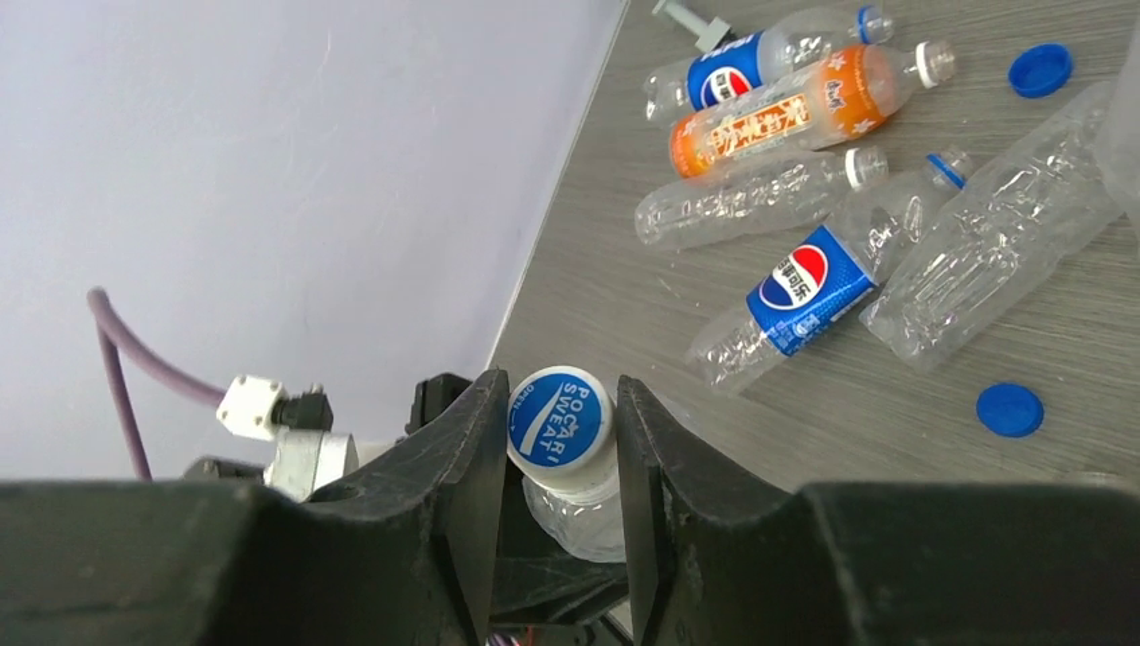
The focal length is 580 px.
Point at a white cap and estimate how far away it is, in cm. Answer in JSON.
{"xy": [559, 411], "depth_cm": 13.9}
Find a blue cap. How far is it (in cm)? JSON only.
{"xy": [1042, 66], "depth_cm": 36.3}
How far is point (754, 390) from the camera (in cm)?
46.7
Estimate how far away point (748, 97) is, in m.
0.475
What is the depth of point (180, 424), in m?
0.649
